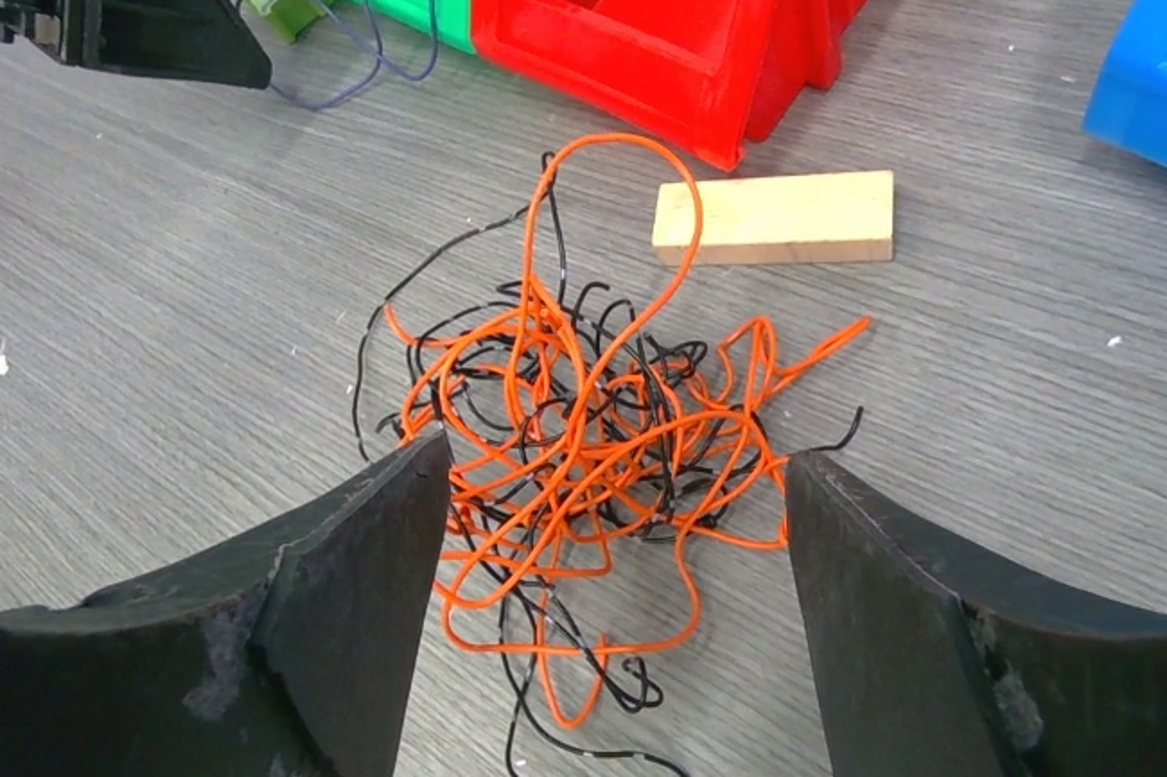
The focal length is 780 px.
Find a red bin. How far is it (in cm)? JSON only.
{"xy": [575, 26], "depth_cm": 25.8}
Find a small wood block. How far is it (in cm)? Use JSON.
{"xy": [817, 218], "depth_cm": 23.8}
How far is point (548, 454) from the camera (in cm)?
21.7
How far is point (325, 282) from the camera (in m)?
0.311
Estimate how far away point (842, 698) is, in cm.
11.0
